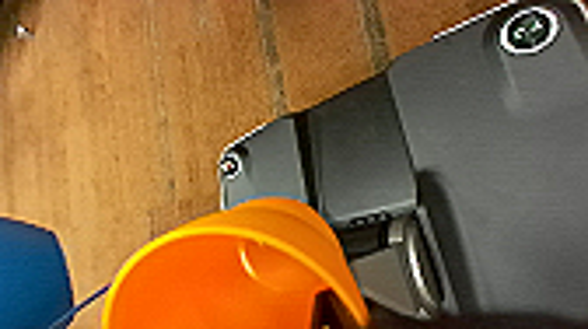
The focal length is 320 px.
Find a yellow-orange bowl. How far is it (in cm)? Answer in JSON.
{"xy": [232, 271], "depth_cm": 18.5}
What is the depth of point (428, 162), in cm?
43.5
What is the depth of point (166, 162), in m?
1.284
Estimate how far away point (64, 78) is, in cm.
182.1
